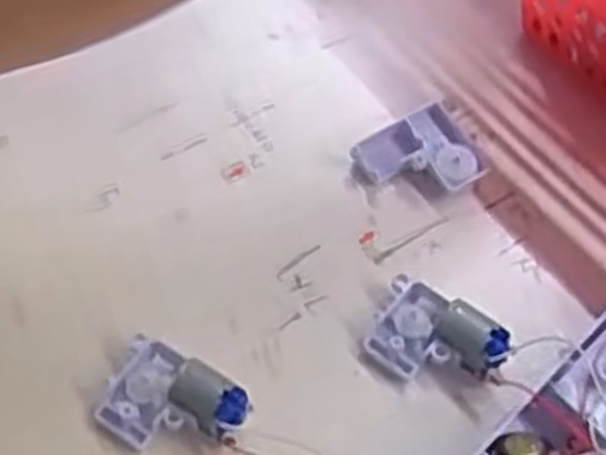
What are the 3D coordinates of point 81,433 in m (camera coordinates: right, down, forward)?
(-0.079, 0.074, 0.346)

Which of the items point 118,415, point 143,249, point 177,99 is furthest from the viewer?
point 177,99

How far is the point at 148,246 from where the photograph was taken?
1.285ft

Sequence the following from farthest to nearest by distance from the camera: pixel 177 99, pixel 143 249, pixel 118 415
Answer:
1. pixel 177 99
2. pixel 143 249
3. pixel 118 415

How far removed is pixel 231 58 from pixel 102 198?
9.7 centimetres

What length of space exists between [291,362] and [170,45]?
170mm

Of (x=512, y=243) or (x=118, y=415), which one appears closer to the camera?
(x=118, y=415)

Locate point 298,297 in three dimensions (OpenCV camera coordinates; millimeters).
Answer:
(-2, 28, 386)

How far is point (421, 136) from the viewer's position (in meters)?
0.421

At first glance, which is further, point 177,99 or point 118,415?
point 177,99

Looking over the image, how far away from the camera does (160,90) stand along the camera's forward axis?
0.436 metres

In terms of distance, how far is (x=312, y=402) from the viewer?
36.1 cm

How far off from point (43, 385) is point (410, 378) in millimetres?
136

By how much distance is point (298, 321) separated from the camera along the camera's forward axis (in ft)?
1.247

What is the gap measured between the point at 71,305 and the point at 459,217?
0.165 m

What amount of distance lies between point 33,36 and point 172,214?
0.401ft

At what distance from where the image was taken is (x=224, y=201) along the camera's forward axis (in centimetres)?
41.1

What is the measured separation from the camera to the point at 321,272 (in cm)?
39.3

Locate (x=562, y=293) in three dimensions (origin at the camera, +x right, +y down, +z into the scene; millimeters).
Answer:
(107, 27, 403)

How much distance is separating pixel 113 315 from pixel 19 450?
2.37 inches

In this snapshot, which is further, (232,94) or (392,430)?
(232,94)

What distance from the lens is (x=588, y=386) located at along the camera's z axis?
346 millimetres

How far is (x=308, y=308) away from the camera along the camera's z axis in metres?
0.384
